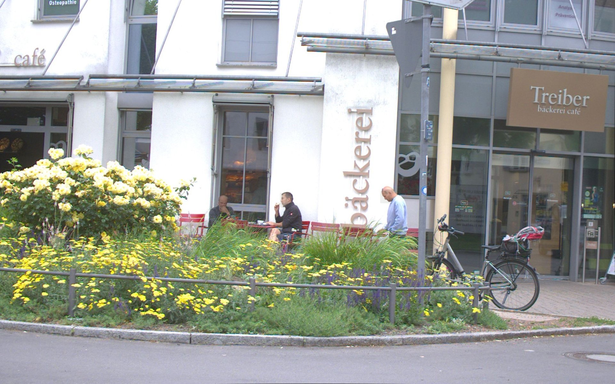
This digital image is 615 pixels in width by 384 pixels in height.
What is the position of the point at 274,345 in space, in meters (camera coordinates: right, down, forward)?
(-0.27, 1.37, 9.59)

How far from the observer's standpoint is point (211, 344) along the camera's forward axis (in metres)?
9.38

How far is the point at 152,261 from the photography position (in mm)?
10675

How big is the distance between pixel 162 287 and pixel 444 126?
10.5 metres

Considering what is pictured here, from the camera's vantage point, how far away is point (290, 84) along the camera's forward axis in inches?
716

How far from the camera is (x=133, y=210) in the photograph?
1264cm

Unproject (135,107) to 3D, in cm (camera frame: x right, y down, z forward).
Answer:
(-324, -154, 2096)

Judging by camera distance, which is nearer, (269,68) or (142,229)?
(142,229)

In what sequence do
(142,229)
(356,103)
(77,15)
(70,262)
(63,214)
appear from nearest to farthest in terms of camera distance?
(70,262)
(63,214)
(142,229)
(356,103)
(77,15)

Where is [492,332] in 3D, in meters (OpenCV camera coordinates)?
(1.87, 1.44, 11.01)

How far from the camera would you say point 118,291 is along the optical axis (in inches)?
399

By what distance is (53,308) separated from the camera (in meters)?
9.88

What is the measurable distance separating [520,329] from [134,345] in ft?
14.6

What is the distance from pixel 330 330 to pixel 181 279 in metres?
1.44

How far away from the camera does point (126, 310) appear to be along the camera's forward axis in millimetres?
9796

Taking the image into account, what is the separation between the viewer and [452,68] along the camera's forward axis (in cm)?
1932

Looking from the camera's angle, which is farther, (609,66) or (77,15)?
(77,15)

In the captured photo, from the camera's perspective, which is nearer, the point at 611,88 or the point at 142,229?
the point at 142,229

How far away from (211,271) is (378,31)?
9663 mm

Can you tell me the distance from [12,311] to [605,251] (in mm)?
14149

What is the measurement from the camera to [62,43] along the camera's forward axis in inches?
838

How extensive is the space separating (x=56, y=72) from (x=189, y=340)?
12958mm

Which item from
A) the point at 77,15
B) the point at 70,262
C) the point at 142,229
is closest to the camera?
the point at 70,262
